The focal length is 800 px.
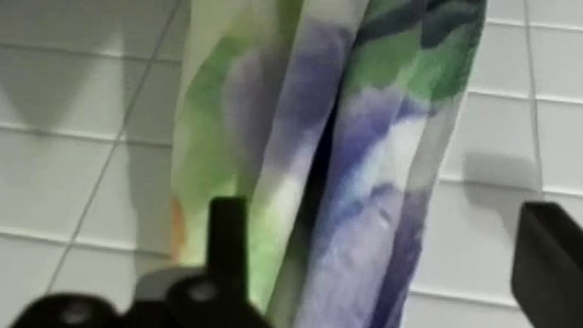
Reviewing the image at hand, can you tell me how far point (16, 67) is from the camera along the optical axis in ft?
1.581

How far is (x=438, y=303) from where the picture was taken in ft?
1.206

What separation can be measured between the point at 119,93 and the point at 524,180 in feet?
0.755

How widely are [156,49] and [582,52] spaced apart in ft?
0.855

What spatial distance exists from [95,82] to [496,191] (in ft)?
0.775

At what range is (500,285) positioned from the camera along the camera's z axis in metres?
0.375

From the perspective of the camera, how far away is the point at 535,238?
16.2 cm

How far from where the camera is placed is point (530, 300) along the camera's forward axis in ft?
0.541

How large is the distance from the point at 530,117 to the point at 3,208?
29.0 cm

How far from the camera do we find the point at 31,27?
0.510m

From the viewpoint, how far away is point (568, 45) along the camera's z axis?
50.7 centimetres

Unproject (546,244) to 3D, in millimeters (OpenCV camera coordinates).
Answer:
(48, 15, 157)

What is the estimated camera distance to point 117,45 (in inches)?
19.61

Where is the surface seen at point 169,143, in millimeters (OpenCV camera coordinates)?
(-67, -11, 437)

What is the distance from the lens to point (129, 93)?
46.7 cm

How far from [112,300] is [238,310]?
10.26 inches

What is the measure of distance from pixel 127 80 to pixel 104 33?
0.051 meters

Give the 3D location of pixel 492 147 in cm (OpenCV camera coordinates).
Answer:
(10.8, -0.9, 44.0)
